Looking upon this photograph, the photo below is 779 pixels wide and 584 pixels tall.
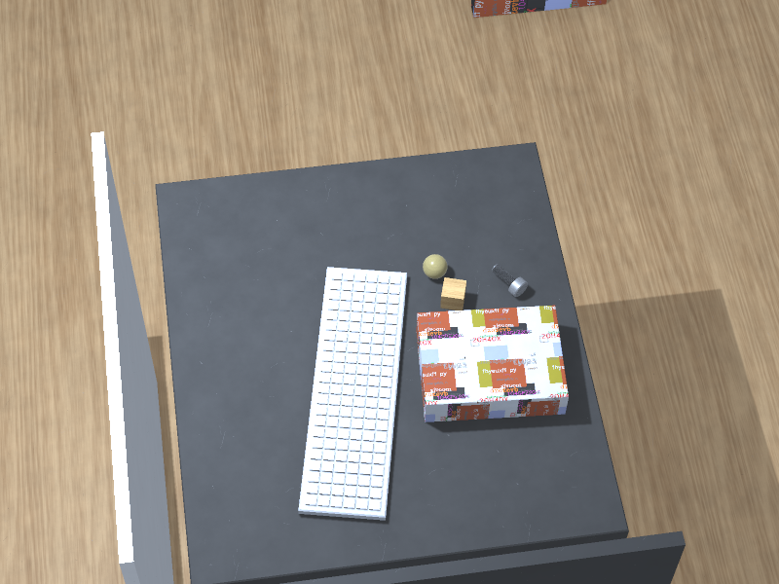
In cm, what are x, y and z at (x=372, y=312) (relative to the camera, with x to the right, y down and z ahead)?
(-2.7, 3.3, 270.4)

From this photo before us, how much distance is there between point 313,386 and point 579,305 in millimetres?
1049

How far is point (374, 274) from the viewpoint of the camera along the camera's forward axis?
2740 mm

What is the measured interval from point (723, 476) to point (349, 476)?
1.066m

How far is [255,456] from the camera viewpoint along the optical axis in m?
2.581

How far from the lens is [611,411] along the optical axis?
3406 millimetres

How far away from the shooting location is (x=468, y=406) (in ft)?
8.471

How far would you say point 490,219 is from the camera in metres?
2.821

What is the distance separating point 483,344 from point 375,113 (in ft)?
4.213

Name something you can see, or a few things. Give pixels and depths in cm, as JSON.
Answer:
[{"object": "keyboard", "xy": [353, 395], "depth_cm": 262.4}, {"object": "box", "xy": [491, 363], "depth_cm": 260.8}]

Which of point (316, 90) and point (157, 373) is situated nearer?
point (157, 373)

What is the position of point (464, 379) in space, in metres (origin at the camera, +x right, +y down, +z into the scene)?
(0.115, 0.133, 2.593)

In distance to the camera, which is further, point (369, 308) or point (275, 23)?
point (275, 23)

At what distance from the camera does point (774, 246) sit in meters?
3.623

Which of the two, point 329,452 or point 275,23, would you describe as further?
point 275,23

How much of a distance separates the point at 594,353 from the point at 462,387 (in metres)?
0.944

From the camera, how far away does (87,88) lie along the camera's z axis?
3.834 metres

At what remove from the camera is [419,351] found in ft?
8.724
